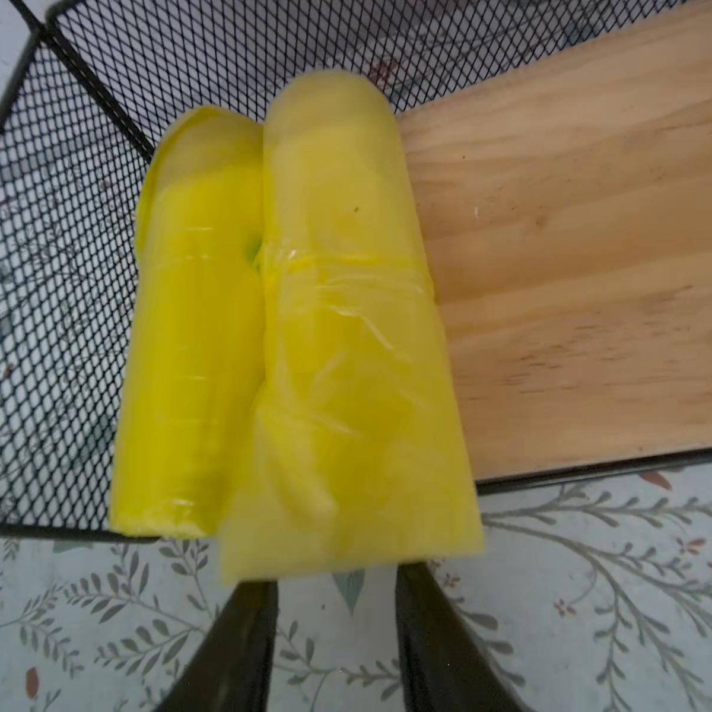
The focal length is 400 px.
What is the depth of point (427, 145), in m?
0.170
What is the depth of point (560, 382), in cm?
11.4
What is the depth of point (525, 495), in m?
0.122
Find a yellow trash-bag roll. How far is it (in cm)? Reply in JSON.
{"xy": [193, 374], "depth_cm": 11.3}
